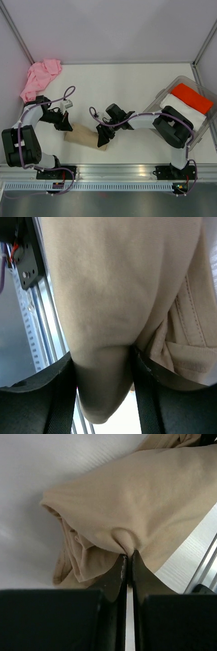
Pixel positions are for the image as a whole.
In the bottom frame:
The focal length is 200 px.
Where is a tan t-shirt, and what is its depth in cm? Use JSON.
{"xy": [153, 499], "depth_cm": 16.0}
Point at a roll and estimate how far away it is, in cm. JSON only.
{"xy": [143, 493], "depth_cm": 15.9}
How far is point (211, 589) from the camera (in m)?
0.317
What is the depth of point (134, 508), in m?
0.153
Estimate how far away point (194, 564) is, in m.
0.292
